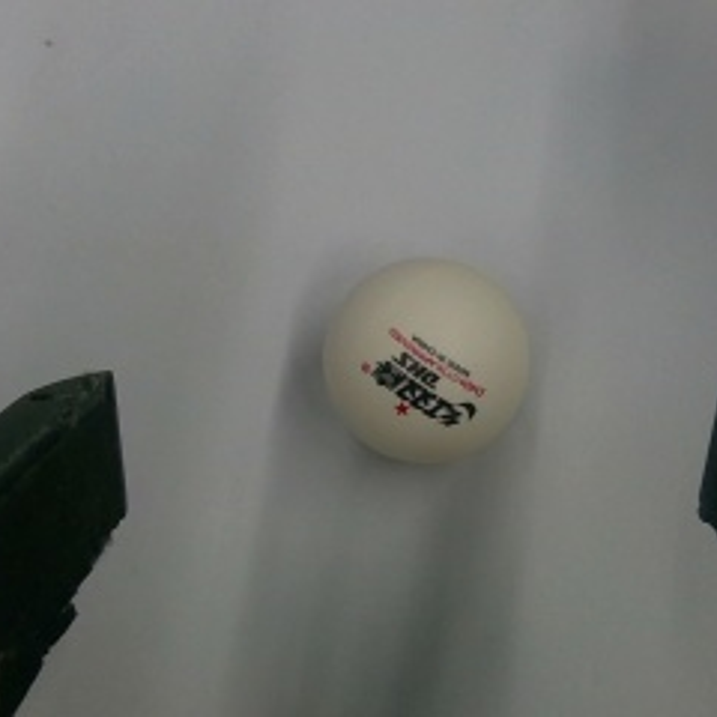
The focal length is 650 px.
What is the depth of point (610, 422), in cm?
14.8
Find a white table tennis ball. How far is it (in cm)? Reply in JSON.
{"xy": [428, 359], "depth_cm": 11.2}
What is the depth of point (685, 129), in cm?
16.3
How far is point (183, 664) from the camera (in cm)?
13.9
